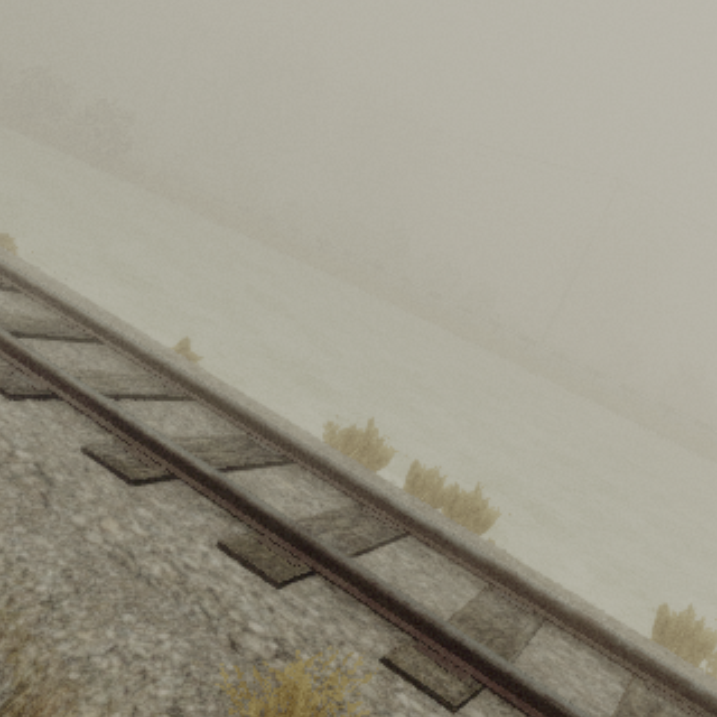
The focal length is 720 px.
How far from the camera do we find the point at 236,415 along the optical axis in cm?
743

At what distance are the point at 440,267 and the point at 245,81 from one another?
26485 millimetres

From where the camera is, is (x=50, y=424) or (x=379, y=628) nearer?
(x=379, y=628)

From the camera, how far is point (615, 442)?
84.7ft

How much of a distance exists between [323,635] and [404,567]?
151 cm

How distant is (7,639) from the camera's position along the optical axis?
375 centimetres

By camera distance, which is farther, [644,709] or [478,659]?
[644,709]

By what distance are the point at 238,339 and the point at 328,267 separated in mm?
21372

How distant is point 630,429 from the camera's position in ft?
102

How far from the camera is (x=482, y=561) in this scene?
19.6ft

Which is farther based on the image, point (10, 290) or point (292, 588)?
point (10, 290)

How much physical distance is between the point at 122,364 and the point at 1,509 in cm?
344

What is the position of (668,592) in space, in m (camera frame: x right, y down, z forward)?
(5.63, 4.25, 11.98)

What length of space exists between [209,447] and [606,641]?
382 centimetres

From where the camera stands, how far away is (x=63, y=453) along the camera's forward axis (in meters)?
5.47

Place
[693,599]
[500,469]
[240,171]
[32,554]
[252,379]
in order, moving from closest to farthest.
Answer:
[32,554] < [693,599] < [252,379] < [500,469] < [240,171]

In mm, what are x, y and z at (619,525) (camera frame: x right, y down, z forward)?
(5887, 3774, 15172)

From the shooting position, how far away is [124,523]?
4.90m

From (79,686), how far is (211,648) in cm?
75

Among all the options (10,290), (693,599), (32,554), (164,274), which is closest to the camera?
(32,554)

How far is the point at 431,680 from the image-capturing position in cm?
417

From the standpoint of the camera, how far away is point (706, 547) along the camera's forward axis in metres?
16.2
